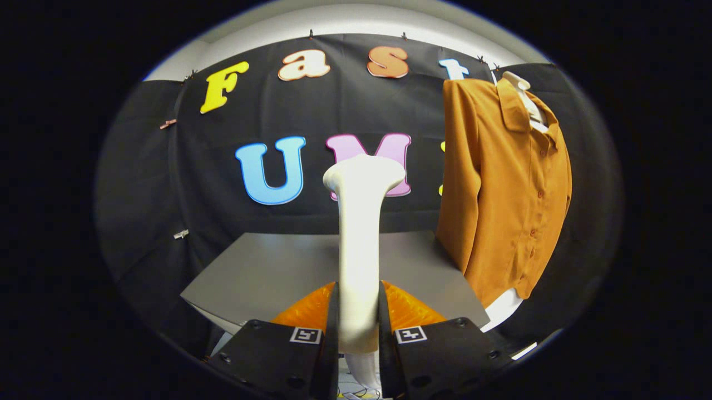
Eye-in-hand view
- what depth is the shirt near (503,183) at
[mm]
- 235 mm.
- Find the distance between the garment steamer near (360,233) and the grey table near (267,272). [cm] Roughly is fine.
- 27 cm.
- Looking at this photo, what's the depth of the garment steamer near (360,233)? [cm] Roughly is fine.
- 14 cm.
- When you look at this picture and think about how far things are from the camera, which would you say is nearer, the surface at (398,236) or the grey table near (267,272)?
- The grey table near (267,272).
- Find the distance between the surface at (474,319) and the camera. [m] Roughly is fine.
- 0.17 m.
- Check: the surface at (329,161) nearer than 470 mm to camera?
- No.
